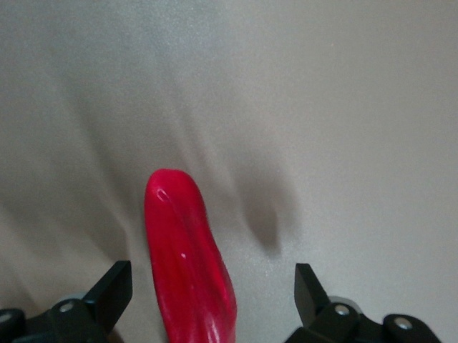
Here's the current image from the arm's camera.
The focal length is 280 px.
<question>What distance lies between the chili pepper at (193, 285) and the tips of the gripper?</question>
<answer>37 mm</answer>
